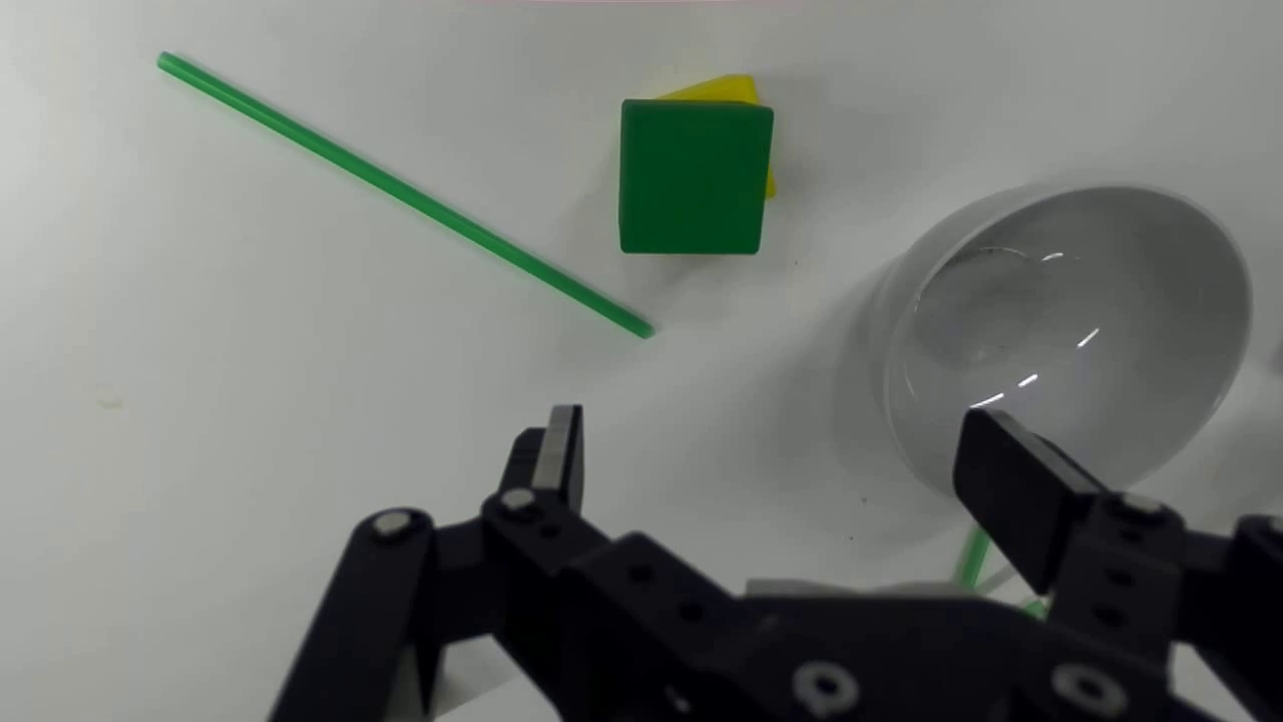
For the green block, the width is 5.2 centimetres.
The straw located at (x=171, y=63) and the green block located at (x=693, y=143) sit about 23.7 centimetres from each other.
In this photo, of the green block and the straw located at (x=171, y=63), the more distant one is the straw.
